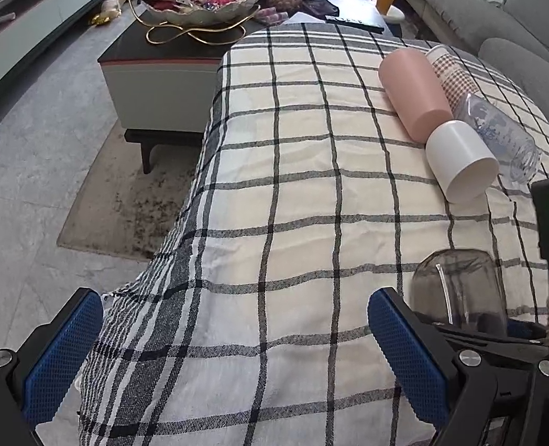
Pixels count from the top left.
Q1. how far apart the surface at column 329, row 214 and the surface at column 128, row 324
(in meters) Digits only.
A1. 0.188

Q2. distance camera the surface at column 128, row 72
(in meters) Digits only.
A2. 0.588

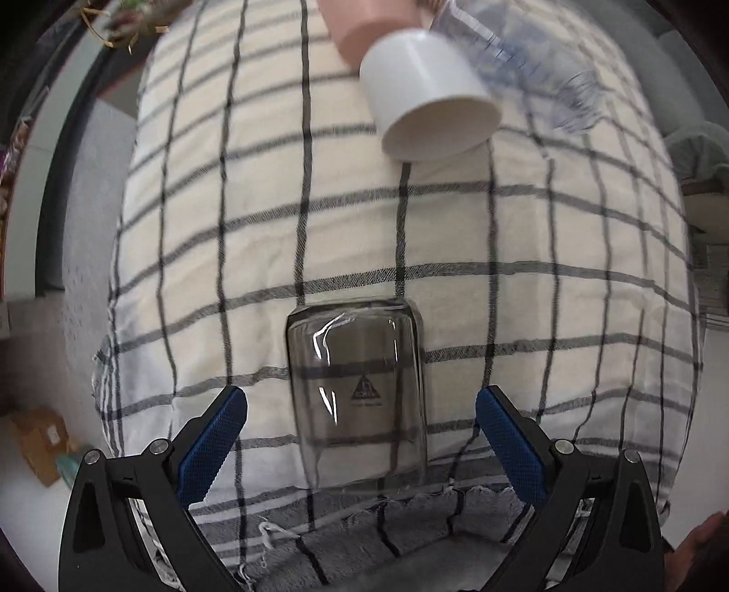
Q3. how far apart the surface at column 296, row 421 and the surface at column 270, row 390
(in meters) Digits only.
A3. 0.027

Q4. distance camera the surface at column 296, row 421
(in meters) Digits only.
A4. 0.175

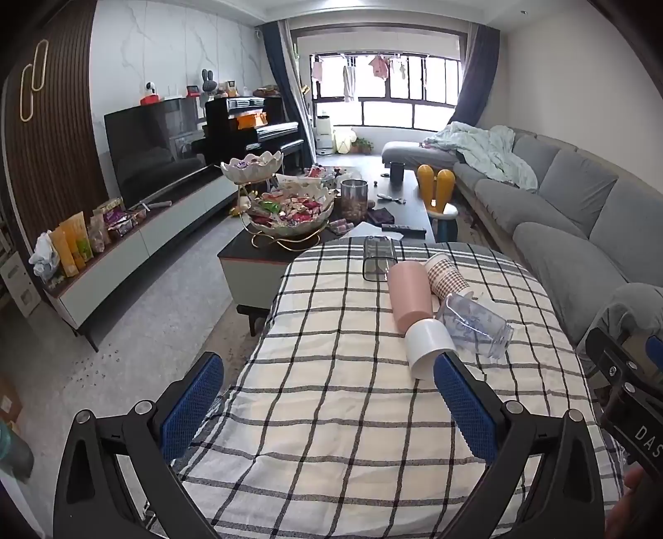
Q5. how far apart the surface at column 359, row 457 and the surface at column 439, row 216
(in meters) Digits only.
A5. 1.401

Q6. distance camera the surface at column 279, row 65
(in meters) Digits only.
A6. 2.451

